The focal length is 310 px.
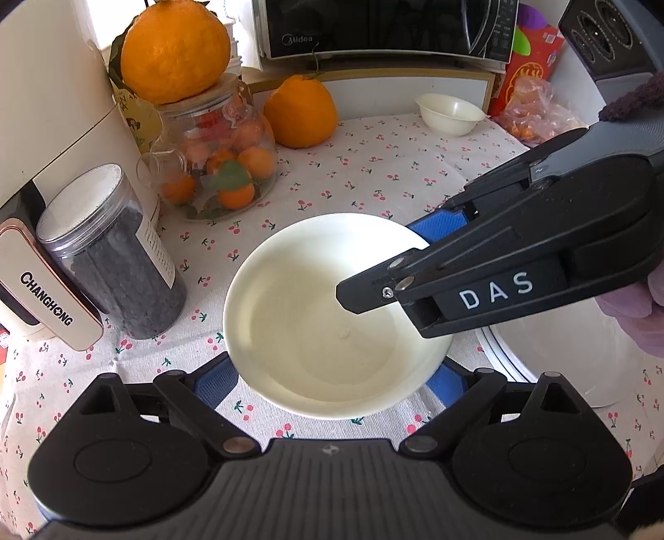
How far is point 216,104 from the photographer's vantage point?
0.226 metres

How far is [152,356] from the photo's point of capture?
0.669 ft

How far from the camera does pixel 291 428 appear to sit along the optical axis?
0.579 ft

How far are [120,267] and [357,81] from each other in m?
0.433

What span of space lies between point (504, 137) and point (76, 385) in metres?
0.654

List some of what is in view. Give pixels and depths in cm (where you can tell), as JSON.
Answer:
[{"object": "plate", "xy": [540, 357], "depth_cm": 18.4}, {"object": "cherry-print tabletop", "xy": [374, 175], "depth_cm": 33.7}, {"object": "small bowl", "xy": [450, 114]}]

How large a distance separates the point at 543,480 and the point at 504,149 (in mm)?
495

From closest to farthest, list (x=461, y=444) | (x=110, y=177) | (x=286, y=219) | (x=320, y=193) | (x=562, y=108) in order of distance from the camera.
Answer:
1. (x=461, y=444)
2. (x=110, y=177)
3. (x=286, y=219)
4. (x=320, y=193)
5. (x=562, y=108)

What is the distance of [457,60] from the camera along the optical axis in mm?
450

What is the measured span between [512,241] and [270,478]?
0.246ft

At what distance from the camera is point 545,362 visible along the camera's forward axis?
181mm

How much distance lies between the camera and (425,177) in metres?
0.338

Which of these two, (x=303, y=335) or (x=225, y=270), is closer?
(x=303, y=335)

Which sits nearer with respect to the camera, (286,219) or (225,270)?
(225,270)

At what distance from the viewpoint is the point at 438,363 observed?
117 millimetres

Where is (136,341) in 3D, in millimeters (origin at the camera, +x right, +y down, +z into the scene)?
(-157, 48, 213)

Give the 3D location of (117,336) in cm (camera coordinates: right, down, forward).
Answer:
(-18.0, 4.6, 21.5)

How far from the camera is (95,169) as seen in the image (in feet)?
0.526
